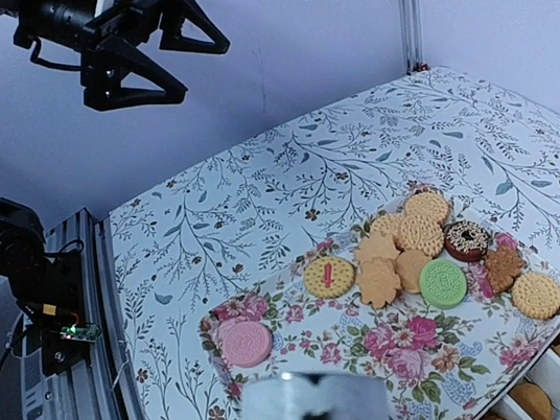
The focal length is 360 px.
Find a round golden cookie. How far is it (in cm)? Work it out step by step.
Position in the image: (328, 276)
Endpoints: (304, 277), (354, 277)
Size in the image = 354 - 304 = 50 px
Actual size: about 4.7 cm
Distance from the camera = focal length * actual size / size in the image = 360 * 4.7 / 50 = 33.8 cm
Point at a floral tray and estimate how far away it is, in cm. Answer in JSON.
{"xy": [444, 363], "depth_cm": 25.9}
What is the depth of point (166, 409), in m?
0.276
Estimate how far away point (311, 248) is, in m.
0.373
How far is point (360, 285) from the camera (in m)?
0.309
